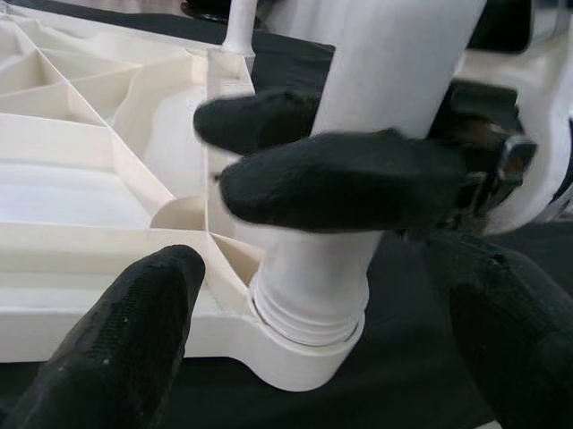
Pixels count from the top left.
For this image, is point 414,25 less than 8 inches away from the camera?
yes
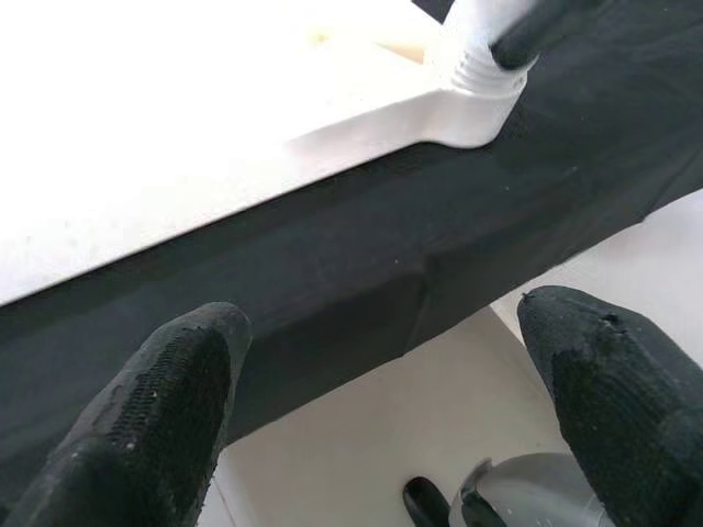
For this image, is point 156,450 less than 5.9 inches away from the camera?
yes
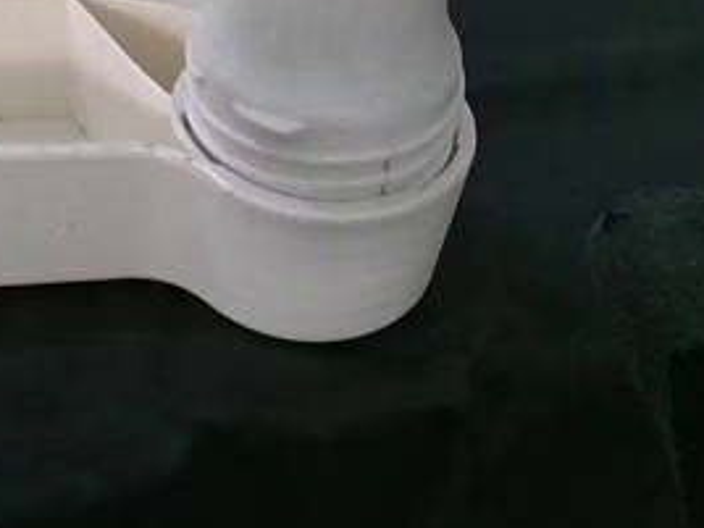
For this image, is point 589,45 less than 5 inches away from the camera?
no
